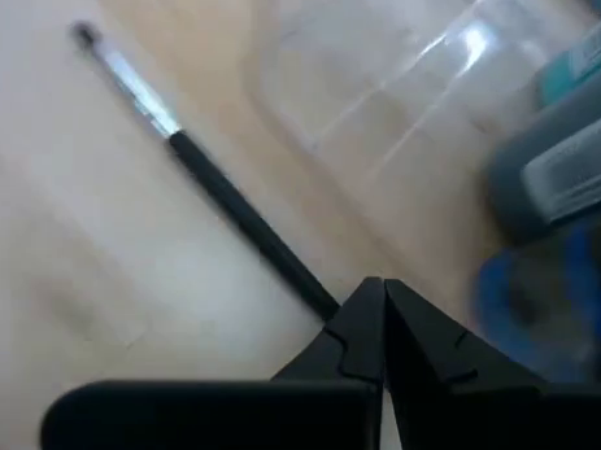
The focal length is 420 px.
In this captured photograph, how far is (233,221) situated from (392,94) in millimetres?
65

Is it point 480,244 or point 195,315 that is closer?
point 195,315

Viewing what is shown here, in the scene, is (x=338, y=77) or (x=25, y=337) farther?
(x=338, y=77)

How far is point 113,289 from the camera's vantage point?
0.088 metres

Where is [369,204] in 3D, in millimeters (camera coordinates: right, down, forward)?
(19, -6, 114)

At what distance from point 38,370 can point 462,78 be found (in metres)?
0.140

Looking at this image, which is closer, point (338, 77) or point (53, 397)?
point (53, 397)

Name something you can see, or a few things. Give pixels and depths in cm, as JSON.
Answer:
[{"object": "thin dark-handled brush", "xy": [214, 183], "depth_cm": 10.0}]

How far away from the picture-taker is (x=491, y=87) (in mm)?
141

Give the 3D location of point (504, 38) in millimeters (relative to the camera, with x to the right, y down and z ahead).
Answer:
(76, -70, 150)

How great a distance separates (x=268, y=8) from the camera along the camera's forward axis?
0.123m

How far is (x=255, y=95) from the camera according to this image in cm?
11.2

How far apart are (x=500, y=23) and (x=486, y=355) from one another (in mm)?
139

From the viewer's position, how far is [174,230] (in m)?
0.095

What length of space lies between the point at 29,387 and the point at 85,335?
0.012 metres

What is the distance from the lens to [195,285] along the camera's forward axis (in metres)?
0.093

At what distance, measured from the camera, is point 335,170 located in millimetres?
113

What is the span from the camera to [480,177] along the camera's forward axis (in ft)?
0.420
